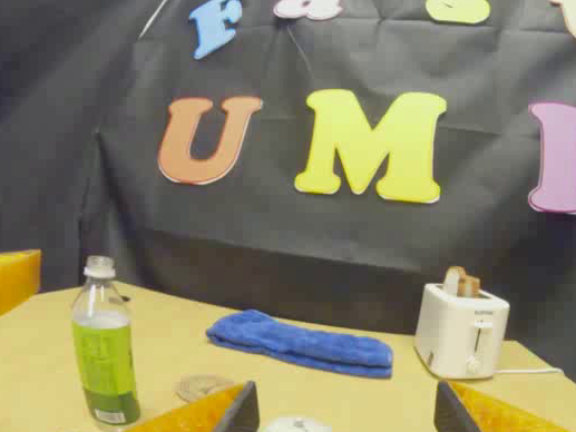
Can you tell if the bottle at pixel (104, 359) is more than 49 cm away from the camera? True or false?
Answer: False.
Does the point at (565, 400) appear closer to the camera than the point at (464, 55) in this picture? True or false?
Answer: True.
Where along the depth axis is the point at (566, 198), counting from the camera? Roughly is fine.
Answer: Around 62 cm.
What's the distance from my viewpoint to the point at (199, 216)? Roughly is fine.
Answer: Around 97 cm.
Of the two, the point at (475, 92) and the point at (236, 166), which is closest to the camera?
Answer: The point at (475, 92).
